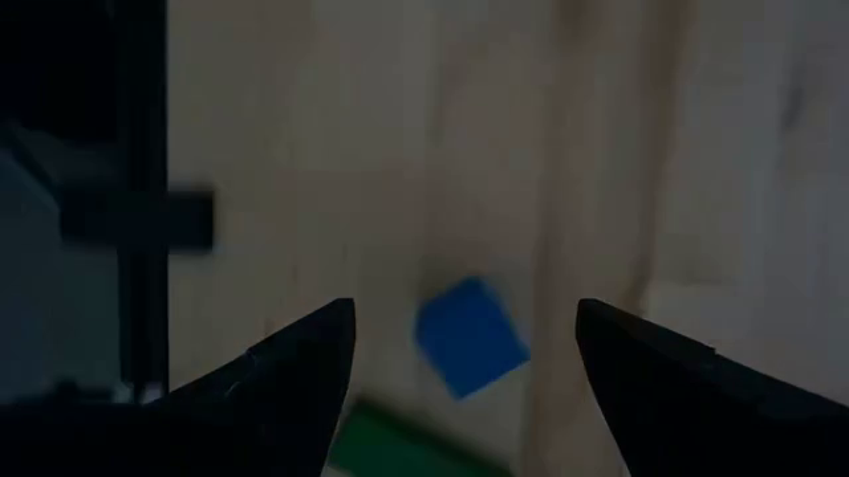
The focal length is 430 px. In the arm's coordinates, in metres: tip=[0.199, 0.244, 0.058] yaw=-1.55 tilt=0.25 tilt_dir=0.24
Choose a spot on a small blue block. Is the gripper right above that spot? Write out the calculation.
Small blue block: pixel (467, 338)
Going straight down, the gripper lands at: (463, 266)
Offset right in the image ≈ 0.002 m
Offset up in the image ≈ -0.021 m
Image right, in the arm's axes = (cos(yaw), sin(yaw)) = (cos(-1.55), sin(-1.55)) = (0.021, -1.000)
Image up, in the arm's axes = (-sin(yaw), cos(yaw)) = (1.000, 0.021)
Move = offset right × image right + offset up × image up = 0.002 × (0.021, -1.000) + (-0.021) × (1.000, 0.021) = (-0.021, -0.002) m
New position = tip + move = (0.199, 0.244) + (-0.021, -0.002) = (0.178, 0.242) m
Length of the move = √((-0.021)² + (-0.002)²) = 0.021 m
Lined up (within 0.02 m)? 0.021 ≥ 0.02, so no
